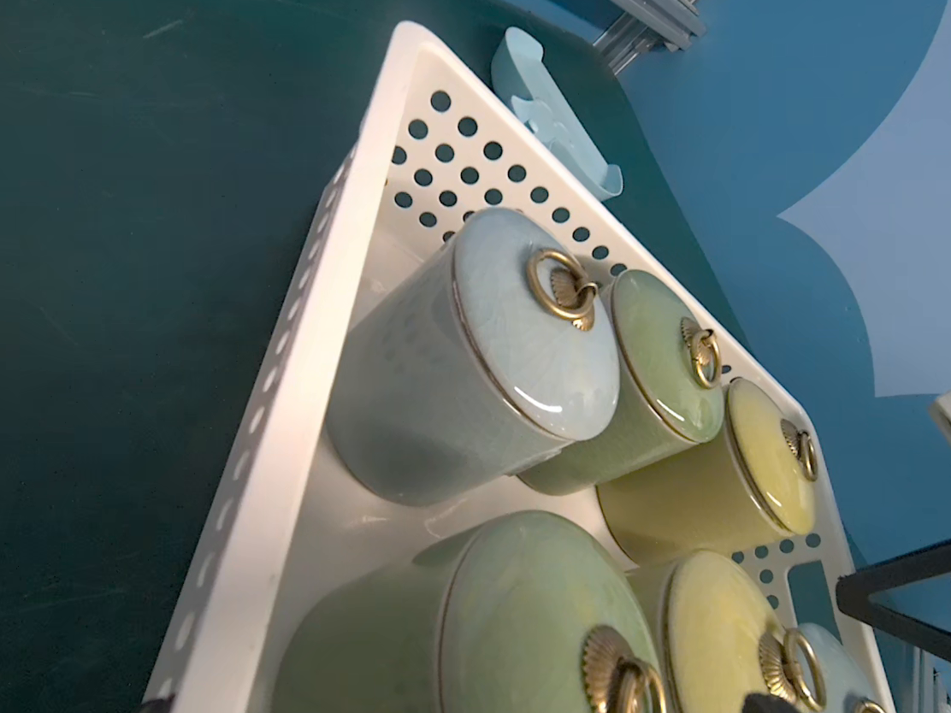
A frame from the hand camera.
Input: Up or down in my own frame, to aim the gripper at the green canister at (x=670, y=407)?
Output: down
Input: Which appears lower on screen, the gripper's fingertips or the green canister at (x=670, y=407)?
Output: the gripper's fingertips
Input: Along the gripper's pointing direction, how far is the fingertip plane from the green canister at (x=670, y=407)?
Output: 13.3 centimeters
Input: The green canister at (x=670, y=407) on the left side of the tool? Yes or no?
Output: no
